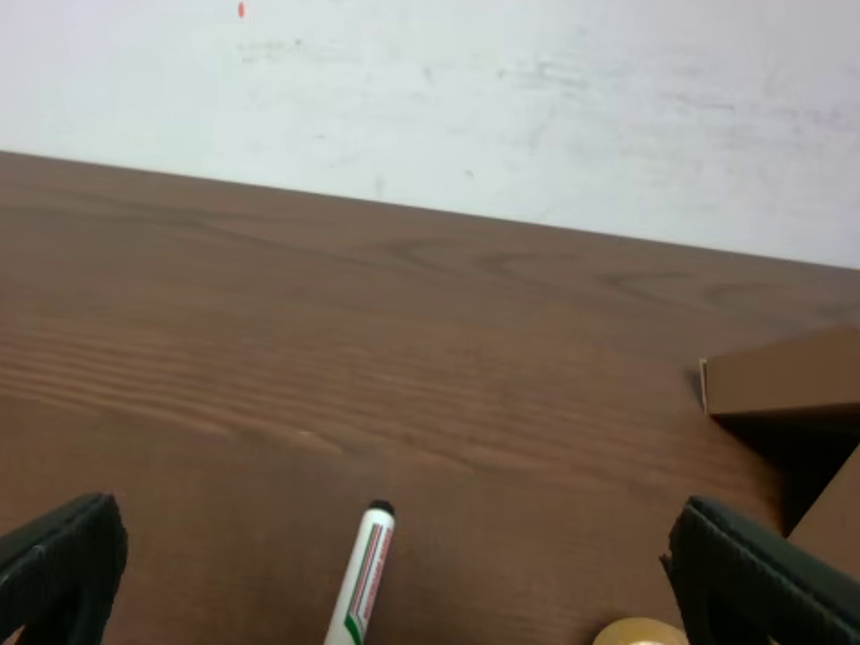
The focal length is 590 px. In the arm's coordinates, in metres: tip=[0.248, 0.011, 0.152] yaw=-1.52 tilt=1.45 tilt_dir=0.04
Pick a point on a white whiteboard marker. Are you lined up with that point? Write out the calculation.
White whiteboard marker: pixel (376, 528)
Spot straight below the gripper: below the picture
Error right in the picture ≈ 0.011 m
Error up in the picture ≈ 0.112 m
Picture right, in the arm's axes = (cos(yaw), sin(yaw)) = (cos(-1.52), sin(-1.52)) = (0.051, -0.999)
Picture up, in the arm's axes = (-sin(yaw), cos(yaw)) = (0.999, 0.051)
Move = error right · picture right + error up · picture up = 0.011 · (0.051, -0.999) + 0.112 · (0.999, 0.051) = (0.112, -0.005) m
Goal = tip + move = (0.248, 0.011) + (0.112, -0.005) = (0.360, 0.006) m
Distance to move = √(0.112² + (-0.005)²) = 0.112 m
Lined up (within 0.02 m)? 0.112 ≥ 0.02, so no
